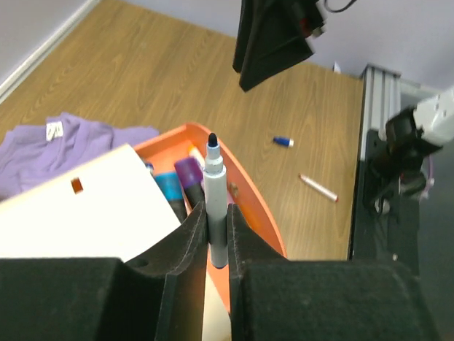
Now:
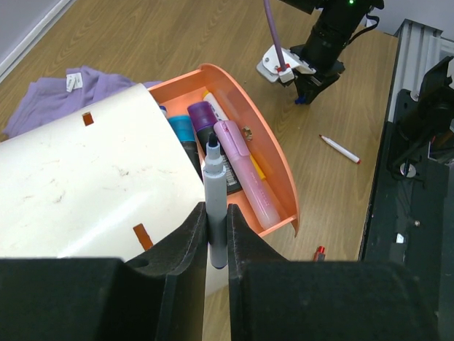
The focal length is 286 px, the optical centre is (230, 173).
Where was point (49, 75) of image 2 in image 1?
[27, 122]
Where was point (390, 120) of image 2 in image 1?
[363, 158]
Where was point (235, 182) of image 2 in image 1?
hidden
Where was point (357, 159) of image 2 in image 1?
[335, 197]
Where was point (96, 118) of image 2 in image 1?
[85, 184]
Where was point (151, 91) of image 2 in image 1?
[137, 151]
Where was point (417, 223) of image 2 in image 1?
[394, 257]
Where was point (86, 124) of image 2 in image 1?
[75, 191]
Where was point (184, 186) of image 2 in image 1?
hidden
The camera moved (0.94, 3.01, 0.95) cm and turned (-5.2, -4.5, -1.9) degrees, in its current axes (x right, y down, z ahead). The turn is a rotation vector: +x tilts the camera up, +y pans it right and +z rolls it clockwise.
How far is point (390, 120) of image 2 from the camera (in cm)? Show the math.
Same point in image 1: (363, 158)
Lens distortion: small
With the camera's turn undone = (363, 158) rotated by (5.2, 4.5, 1.9) degrees = (394, 136)
Disparity in y = 136 − 120 = 16 px
Pixels from centre = 136 − 173 = -37 px
Depth = (focal length × move down − pixels from centre × move ahead) / disparity = (286 × 3.01 − (-37) × 0.95) / 16 = (860.86 − (-35.15)) / 16 = 896.01 / 16 = 56.0 cm
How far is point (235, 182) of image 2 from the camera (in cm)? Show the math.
Same point in image 1: hidden, so can't triangulate
Depth by eye ≈ 28.3 cm
